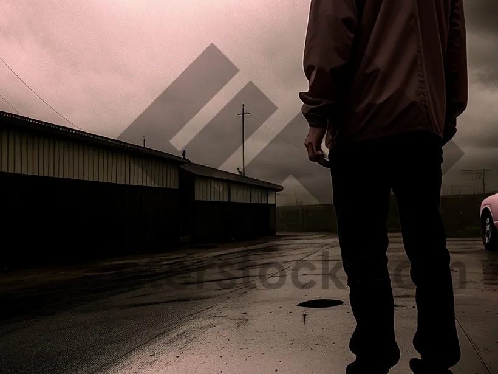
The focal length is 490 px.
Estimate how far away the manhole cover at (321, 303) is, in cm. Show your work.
Edges: (298, 303), (343, 303)
Actual size ≈ 36.1 cm
Size in the image = 343 - 298 = 45 px
Depth = focal length · actual size / size in the image = 490 · 36.1 / 45 = 393.1 cm
